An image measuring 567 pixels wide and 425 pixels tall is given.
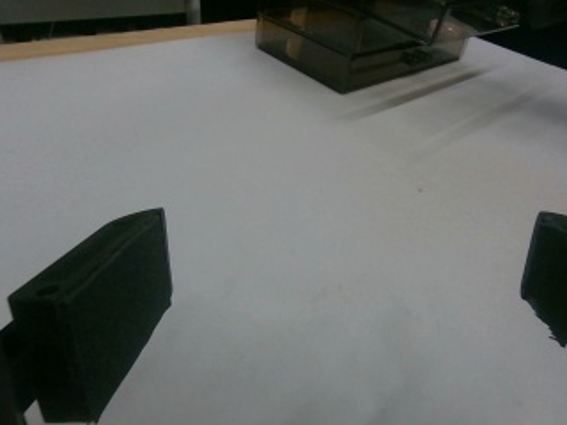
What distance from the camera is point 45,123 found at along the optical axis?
27.2 centimetres

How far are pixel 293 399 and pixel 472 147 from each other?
25.7 cm

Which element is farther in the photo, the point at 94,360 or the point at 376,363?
the point at 376,363

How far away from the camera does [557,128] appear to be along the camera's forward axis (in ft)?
1.175

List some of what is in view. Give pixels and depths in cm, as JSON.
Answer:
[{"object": "box", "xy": [358, 45], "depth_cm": 33.4}]

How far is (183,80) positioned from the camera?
1.130ft

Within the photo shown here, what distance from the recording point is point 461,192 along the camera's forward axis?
26.0 centimetres

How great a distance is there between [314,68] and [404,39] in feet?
0.317

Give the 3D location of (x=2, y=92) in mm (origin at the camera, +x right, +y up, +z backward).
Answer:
(-205, 88, -296)

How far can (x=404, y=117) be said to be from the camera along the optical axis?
0.337 meters

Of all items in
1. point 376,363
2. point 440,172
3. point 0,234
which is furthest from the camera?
point 440,172

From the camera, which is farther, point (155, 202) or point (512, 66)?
point (512, 66)

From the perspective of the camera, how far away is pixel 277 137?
0.290 m

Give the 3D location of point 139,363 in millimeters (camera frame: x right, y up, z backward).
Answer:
(-55, -59, -152)

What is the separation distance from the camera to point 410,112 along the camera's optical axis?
13.66 inches

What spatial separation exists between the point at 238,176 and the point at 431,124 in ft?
0.621

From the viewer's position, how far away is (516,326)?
0.589 feet

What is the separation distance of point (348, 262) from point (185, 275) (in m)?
0.082
